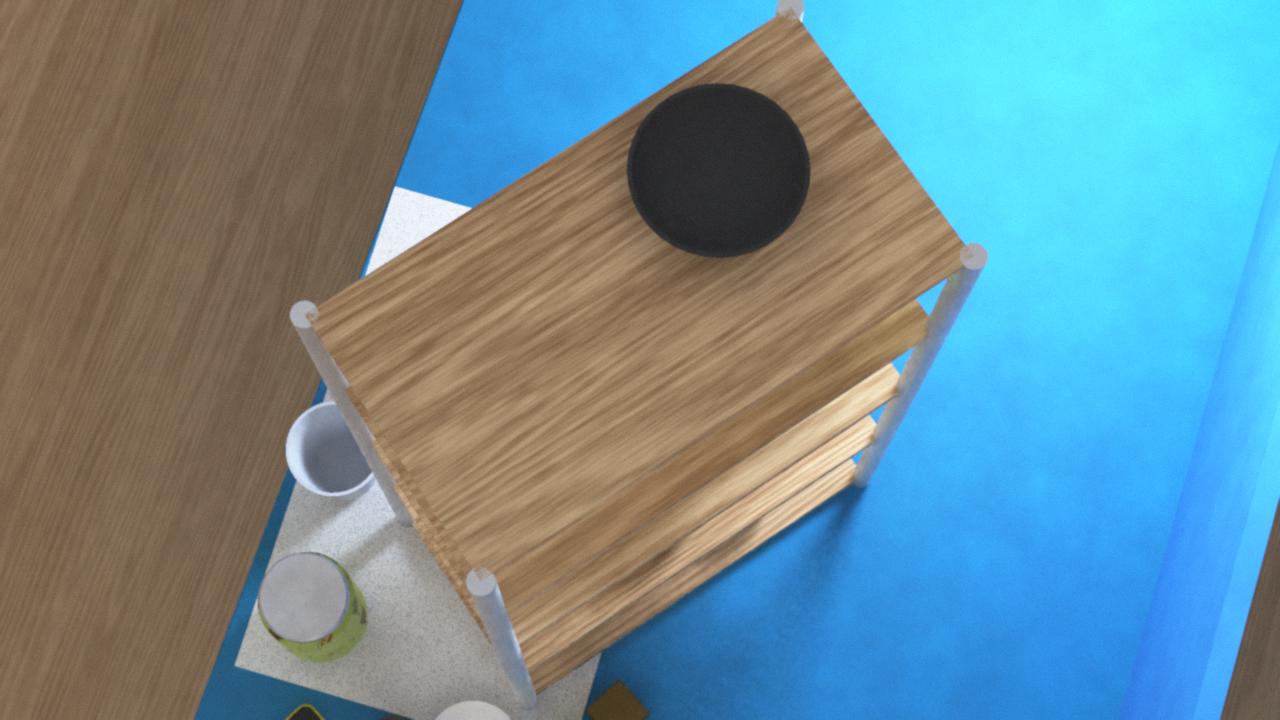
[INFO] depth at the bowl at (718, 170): 1.51 metres.
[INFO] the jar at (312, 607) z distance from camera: 2.05 metres.
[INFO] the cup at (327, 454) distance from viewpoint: 2.21 metres.
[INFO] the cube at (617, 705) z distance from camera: 2.12 metres.
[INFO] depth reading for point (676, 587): 2.17 metres.
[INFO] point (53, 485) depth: 2.91 metres.
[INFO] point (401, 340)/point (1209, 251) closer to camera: Point (401, 340).
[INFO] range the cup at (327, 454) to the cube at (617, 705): 0.37 metres.
